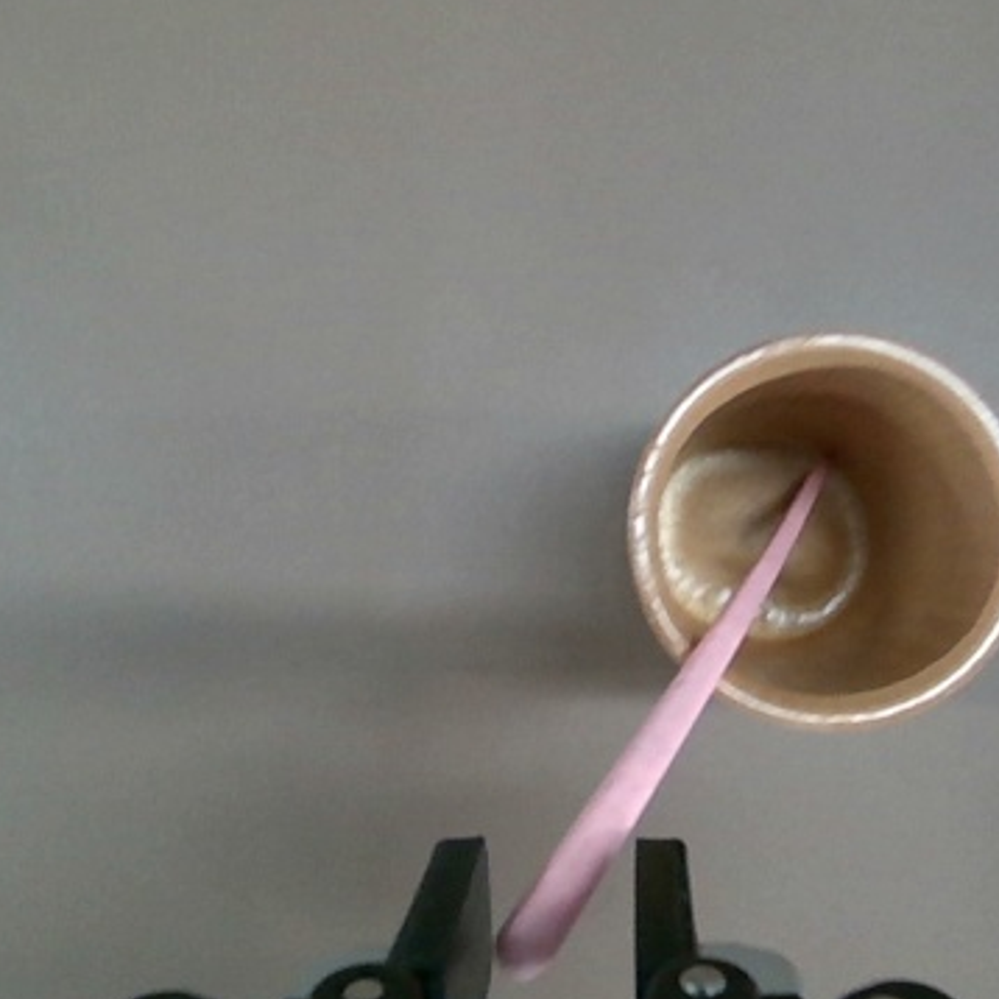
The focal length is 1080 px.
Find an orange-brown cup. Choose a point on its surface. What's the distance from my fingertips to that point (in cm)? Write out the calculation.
Where the fingertips would meet: pixel (560, 900), depth ≈ 16.4 cm
Orange-brown cup: pixel (894, 598), depth ≈ 27.9 cm
Ahead = object depth − fingertip depth = 27.9 − 16.4 = 11.5 cm
Right of the fingertips ≈ 7.9 cm
Down from the fingertips ≈ -3.6 cm
Total distance = √(ahead² + right² + down²) = √(11.5² + 7.9² + (-3.6)²) = 14.4 cm
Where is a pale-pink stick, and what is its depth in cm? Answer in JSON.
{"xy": [542, 922], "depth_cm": 15.7}
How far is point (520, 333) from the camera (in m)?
0.343
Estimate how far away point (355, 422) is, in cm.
34.2
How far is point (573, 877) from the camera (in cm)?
16.3
